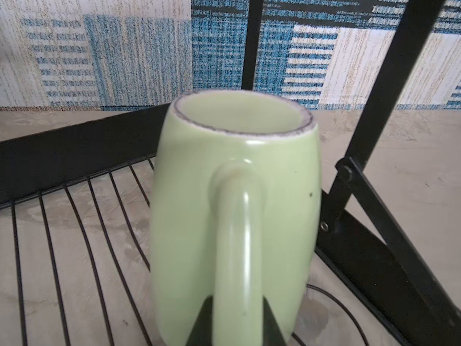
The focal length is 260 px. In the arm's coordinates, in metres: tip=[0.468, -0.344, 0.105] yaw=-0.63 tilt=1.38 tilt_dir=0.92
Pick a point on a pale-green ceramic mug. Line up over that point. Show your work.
Pale-green ceramic mug: at (235, 200)
Going straight down, the gripper lands at: (237, 311)
Gap right in the picture ≈ -0.006 m
Gap up in the picture ≈ 0.007 m
Picture right, in the arm's axes = (cos(yaw), sin(yaw)) = (cos(-0.63), sin(-0.63)) = (0.808, -0.589)
Picture up, in the arm's axes = (-sin(yaw), cos(yaw)) = (0.589, 0.808)
Move = gap right * picture right + gap up * picture up = -0.006 * (0.808, -0.589) + 0.007 * (0.589, 0.808) = (-0.001, 0.009) m
New position = tip + move = (0.468, -0.344) + (-0.001, 0.009) = (0.467, -0.335) m
Distance to move = sqrt((-0.001)^2 + 0.009^2) = 0.009 m
Already lined up (within 0.02 m)? 0.009 < 0.02, so yes
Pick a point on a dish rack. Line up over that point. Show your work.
Dish rack: at (67, 168)
Going straight down, the gripper lands at: (237, 311)
Gap right in the picture ≈ -0.136 m
Gap up in the picture ≈ 0.124 m
Picture right, in the arm's axes = (cos(yaw), sin(yaw)) = (cos(-0.63), sin(-0.63)) = (0.808, -0.589)
Picture up, in the arm's axes = (-sin(yaw), cos(yaw)) = (0.589, 0.808)
Move = gap right * picture right + gap up * picture up = -0.136 * (0.808, -0.589) + 0.124 * (0.589, 0.808) = (-0.037, 0.180) m
New position = tip + move = (0.468, -0.344) + (-0.037, 0.180) = (0.431, -0.164) m
Distance to move = sqrt((-0.037)^2 + 0.180^2) = 0.184 m
Already lined up (within 0.02 m)? 0.184 >= 0.02, so no
